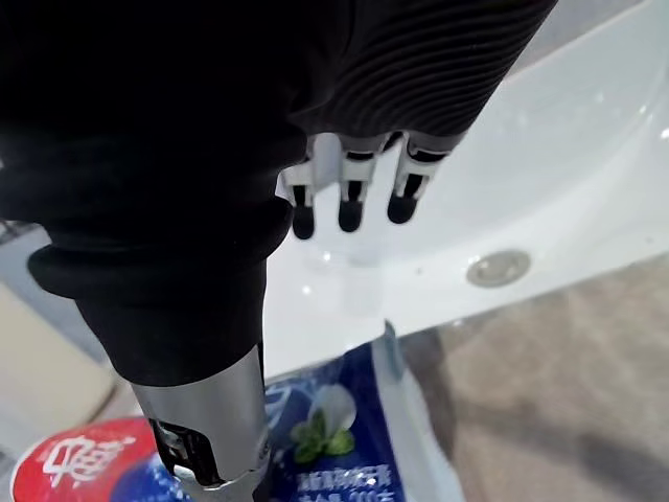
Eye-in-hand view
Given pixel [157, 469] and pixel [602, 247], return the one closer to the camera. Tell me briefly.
Out of pixel [157, 469] and pixel [602, 247], closest to the camera is pixel [157, 469].

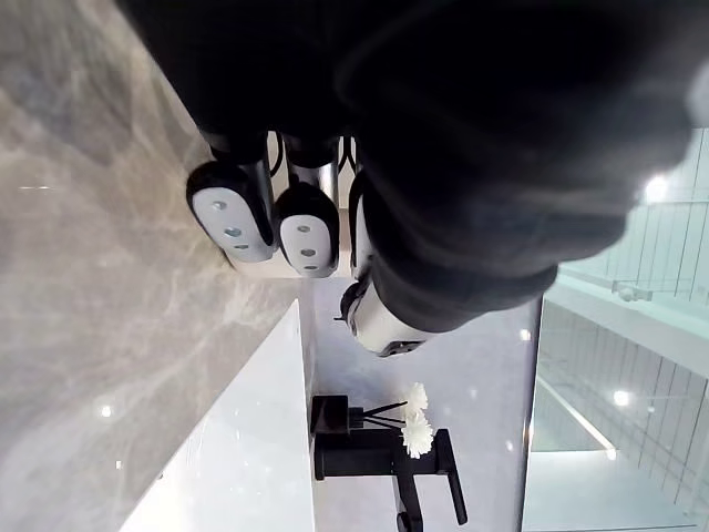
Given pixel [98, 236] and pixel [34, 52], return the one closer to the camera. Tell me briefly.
Out of pixel [98, 236] and pixel [34, 52], closest to the camera is pixel [34, 52].

